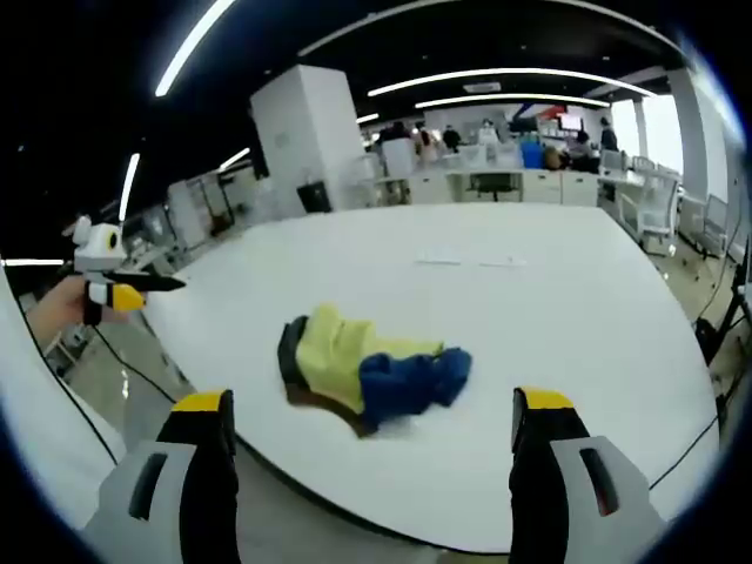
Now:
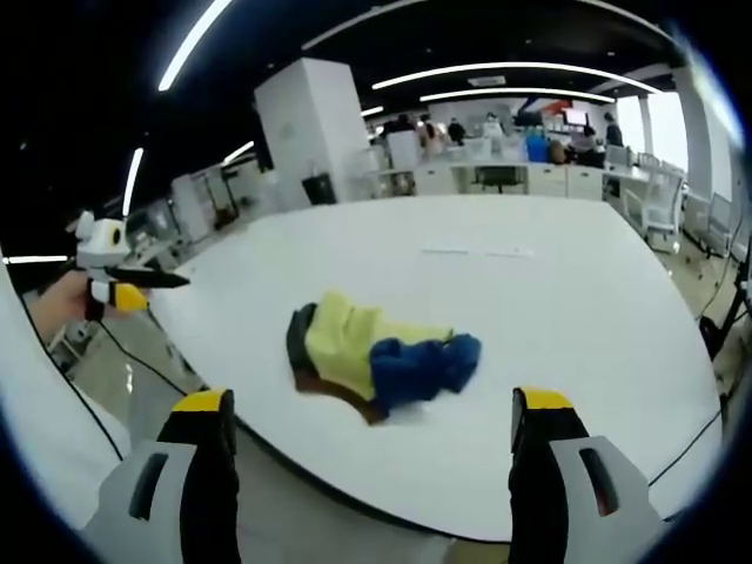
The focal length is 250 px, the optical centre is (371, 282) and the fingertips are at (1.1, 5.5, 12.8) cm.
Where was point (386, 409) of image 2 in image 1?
[376, 423]
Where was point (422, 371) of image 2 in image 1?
[411, 387]
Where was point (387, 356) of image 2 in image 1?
[376, 372]
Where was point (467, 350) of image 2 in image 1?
[457, 365]
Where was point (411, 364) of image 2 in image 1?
[400, 380]
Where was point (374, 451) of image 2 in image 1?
[365, 464]
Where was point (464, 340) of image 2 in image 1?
[455, 354]
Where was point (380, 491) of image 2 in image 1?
[372, 502]
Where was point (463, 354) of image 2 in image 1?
[453, 369]
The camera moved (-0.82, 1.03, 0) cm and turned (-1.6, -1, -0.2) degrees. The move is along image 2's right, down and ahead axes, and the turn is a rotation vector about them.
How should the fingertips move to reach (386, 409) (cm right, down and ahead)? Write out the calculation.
Match in image 1: (376, 423)
Lens distortion: too large to triangulate
Depth by eye ≈ 28.0 cm
Right of the camera ≈ 1.9 cm
Down from the camera ≈ 15.7 cm
Offset = (right, down, depth) − fingertips = (1.9, 15.7, 28.0) − (1.1, 5.5, 12.8) = (0.8, 10.2, 15.2) cm
Is that point where the fingertips would close? no
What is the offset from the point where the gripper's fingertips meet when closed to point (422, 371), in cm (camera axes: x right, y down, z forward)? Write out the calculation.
Match in image 1: (411, 387)
Lens distortion: small
Corrected for the turn = (411, 387) rotated by (1.6, 1, 0.2) degrees = (415, 379)
Parallax in y = 379 − 371 = 8 px, too small to triangulate
Depth by eye ≈ 27.7 cm
Right of the camera ≈ 6.0 cm
Down from the camera ≈ 10.5 cm
Offset = (right, down, depth) − fingertips = (6.0, 10.5, 27.7) − (1.1, 5.5, 12.8) = (4.9, 5.0, 14.9) cm
Is that point where the fingertips would close? no
